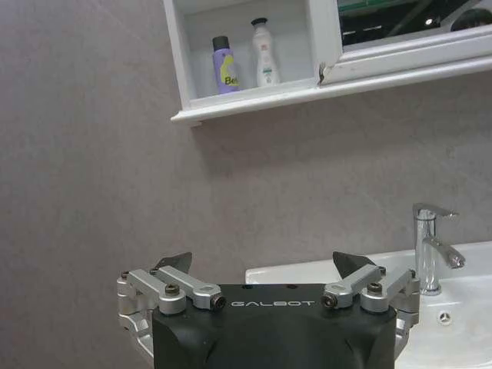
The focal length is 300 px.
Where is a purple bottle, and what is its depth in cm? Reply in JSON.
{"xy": [226, 76], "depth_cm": 61.7}
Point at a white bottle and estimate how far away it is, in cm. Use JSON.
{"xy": [267, 74], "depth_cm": 62.5}
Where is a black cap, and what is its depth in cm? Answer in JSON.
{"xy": [221, 42], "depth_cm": 61.5}
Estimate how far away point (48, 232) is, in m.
0.791
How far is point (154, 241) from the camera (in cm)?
76.4
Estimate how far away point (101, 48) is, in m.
0.715
